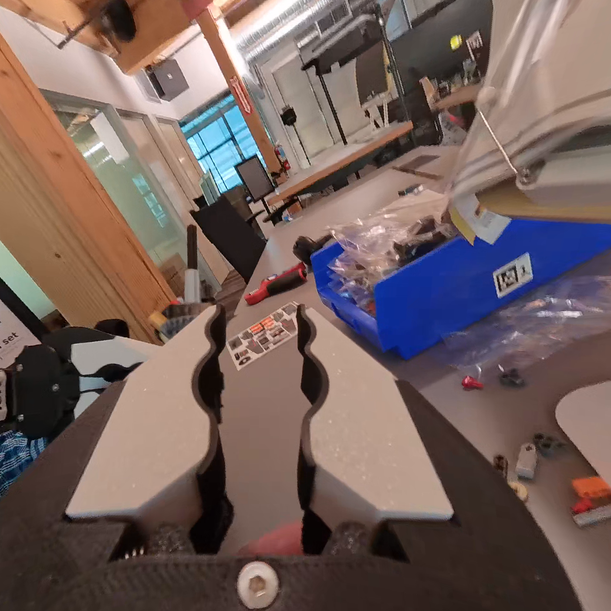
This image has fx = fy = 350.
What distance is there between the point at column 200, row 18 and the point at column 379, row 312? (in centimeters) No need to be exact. 559
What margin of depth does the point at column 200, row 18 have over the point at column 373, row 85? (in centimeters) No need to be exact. 238
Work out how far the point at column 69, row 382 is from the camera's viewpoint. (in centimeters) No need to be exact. 25
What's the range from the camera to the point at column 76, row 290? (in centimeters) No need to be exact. 68
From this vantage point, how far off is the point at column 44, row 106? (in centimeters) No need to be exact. 68
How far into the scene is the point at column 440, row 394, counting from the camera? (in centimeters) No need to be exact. 33
